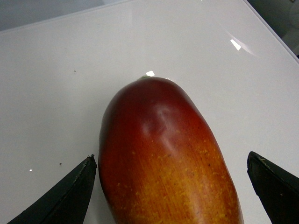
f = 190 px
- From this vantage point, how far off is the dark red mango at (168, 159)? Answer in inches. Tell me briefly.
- 2.9 inches.
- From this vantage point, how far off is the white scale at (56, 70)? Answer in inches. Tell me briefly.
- 6.3 inches.
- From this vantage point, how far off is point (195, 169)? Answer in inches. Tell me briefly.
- 2.9 inches.
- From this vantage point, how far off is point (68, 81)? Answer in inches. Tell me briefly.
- 6.2 inches.
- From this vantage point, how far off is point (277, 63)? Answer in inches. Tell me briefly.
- 7.4 inches.
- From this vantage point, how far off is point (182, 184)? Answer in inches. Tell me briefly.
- 2.7 inches.
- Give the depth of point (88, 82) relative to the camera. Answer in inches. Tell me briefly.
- Approximately 6.2 inches.
